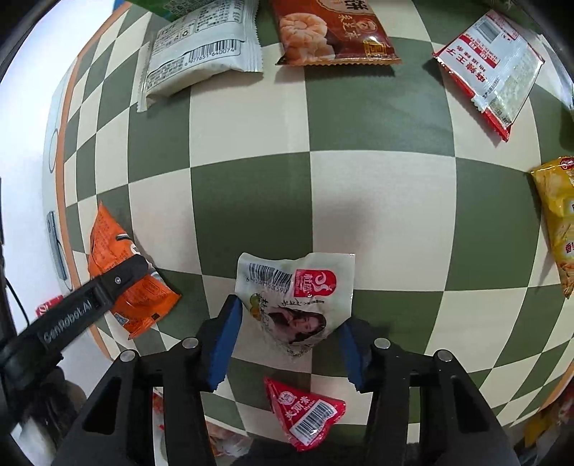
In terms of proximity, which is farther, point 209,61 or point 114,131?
point 114,131

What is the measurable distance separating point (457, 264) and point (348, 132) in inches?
3.44

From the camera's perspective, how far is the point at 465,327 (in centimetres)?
9.5

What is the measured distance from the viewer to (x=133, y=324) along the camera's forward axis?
0.441 feet

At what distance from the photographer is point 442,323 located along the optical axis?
3.91 inches

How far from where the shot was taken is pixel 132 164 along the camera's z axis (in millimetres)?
138

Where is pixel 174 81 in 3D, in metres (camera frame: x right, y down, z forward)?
(-0.071, -0.103, 0.099)

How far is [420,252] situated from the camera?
0.096m

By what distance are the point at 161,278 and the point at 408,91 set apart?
20.3 cm

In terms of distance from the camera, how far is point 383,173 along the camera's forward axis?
0.304ft

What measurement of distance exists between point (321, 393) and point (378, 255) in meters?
0.114

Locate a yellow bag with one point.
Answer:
[559, 222]

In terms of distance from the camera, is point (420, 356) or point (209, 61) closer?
point (420, 356)

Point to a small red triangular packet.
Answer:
(305,415)

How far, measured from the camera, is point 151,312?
0.139 m

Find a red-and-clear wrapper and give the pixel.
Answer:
[492,68]

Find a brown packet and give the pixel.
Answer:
(333, 32)

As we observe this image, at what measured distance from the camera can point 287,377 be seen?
0.141m

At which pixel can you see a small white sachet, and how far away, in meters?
[297, 293], 0.093 meters

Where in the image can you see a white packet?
(201, 53)

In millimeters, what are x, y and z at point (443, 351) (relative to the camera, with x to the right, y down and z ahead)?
(59, 41, 60)

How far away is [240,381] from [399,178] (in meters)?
0.189
